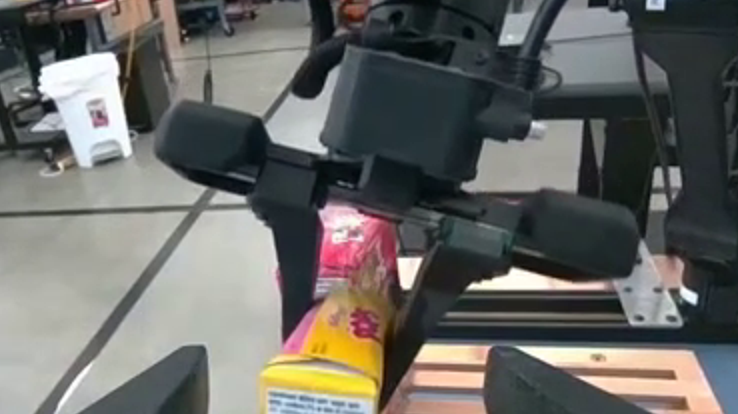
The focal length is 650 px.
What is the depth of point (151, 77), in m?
4.65
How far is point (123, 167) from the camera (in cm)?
401.2
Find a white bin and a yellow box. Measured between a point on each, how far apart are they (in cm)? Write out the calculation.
White bin: at (77, 81), depth ≈ 385.6 cm
Yellow box: at (321, 381), depth ≈ 22.6 cm
Offset in the image plane ≈ 169.6 cm
Depth offset = 385.6 − 22.6 = 363.0 cm
Total distance = √(offset in the image plane² + depth offset²) = √(169.6² + 363.0²) = 400.7 cm
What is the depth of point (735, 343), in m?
0.64
